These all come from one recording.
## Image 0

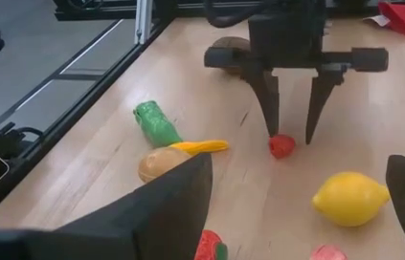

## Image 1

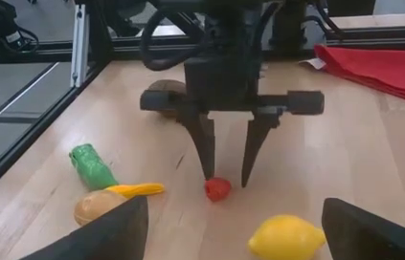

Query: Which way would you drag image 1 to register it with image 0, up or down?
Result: up
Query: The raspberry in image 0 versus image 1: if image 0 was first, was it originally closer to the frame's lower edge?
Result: no
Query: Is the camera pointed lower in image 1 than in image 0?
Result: no
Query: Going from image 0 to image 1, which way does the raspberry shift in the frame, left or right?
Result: left
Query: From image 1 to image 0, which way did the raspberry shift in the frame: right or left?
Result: right
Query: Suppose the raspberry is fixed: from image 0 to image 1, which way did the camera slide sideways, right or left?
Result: right
